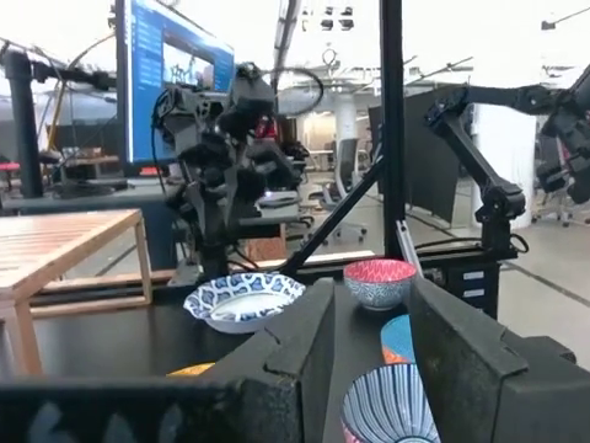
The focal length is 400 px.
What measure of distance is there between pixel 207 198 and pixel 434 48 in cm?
461.7

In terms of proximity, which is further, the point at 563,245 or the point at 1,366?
the point at 563,245

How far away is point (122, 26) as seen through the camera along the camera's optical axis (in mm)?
955

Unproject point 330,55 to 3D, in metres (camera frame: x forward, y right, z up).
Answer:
(5.025, 0.454, 2.088)

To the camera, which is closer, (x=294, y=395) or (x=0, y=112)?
(x=294, y=395)

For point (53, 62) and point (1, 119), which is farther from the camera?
point (1, 119)

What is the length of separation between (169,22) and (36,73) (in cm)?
40.3

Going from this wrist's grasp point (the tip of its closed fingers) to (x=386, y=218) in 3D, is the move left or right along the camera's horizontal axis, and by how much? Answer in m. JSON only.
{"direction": "right", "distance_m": 0.165}

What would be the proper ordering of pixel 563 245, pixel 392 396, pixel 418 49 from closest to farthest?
1. pixel 392 396
2. pixel 563 245
3. pixel 418 49

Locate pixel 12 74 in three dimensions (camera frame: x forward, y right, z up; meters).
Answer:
(1.150, -0.752, 0.394)

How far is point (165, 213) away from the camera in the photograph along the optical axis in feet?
3.838

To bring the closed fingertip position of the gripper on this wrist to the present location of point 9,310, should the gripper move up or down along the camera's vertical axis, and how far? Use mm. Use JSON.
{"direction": "down", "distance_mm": 51}

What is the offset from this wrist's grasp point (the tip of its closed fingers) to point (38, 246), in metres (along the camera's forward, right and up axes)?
(0.354, -0.299, -0.007)

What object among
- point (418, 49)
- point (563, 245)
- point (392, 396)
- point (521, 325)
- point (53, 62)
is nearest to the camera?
point (392, 396)

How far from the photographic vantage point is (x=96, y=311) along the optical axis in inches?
28.31

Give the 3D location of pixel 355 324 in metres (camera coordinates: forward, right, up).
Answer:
(0.579, 0.091, -0.151)

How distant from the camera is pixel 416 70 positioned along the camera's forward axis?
4.518m

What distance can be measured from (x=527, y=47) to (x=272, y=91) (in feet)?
15.063

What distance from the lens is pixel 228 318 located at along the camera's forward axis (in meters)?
0.590

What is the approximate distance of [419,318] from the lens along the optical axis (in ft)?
0.298

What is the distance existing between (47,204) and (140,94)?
0.394 m

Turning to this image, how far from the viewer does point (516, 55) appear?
159.71 inches

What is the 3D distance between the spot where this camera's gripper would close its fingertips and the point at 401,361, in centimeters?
30.6

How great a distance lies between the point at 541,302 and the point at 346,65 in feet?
12.014

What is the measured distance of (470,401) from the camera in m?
0.065

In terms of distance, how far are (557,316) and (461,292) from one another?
2119mm

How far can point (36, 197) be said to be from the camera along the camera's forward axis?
1.202 meters
